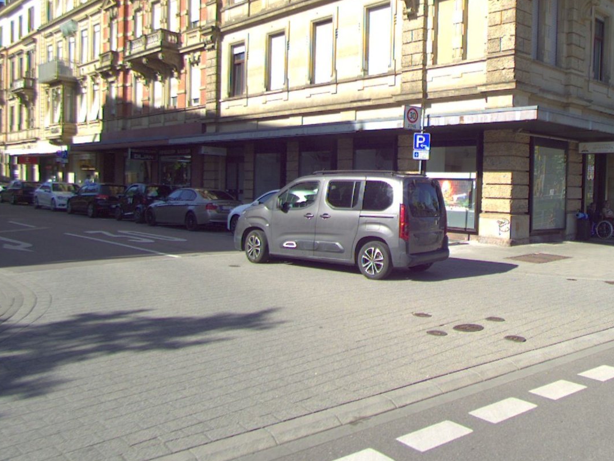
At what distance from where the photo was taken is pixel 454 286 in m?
8.98

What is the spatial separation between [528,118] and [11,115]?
49764 millimetres

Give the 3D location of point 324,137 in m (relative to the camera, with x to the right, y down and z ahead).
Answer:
(0.66, -3.18, 20.11)

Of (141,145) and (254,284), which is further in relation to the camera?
(141,145)

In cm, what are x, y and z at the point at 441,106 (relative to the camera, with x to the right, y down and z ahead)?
(411, -364, 1688)

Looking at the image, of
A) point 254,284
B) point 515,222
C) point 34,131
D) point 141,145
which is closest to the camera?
point 254,284

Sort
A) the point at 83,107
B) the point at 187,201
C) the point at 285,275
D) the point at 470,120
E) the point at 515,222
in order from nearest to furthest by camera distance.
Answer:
the point at 285,275 → the point at 470,120 → the point at 515,222 → the point at 187,201 → the point at 83,107

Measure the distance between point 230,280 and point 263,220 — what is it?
2.25 m

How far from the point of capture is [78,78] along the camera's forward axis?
39.0 metres

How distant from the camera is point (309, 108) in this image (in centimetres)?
2134

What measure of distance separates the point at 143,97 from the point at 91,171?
9.83 m

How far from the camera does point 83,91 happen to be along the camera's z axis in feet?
129

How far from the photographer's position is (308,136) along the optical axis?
65.1ft

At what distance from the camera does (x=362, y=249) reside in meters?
9.93

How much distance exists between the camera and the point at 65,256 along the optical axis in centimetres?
1264

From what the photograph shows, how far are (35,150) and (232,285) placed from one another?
1404 inches

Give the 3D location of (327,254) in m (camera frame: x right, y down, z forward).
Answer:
(0.37, 0.41, 10.31)

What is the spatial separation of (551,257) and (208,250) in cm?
786

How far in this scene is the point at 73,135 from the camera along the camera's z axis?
39.6 meters

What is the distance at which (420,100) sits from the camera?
17.3 meters

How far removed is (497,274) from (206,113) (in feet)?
63.6

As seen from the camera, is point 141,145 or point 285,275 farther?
point 141,145

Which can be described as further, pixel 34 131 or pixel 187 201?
pixel 34 131
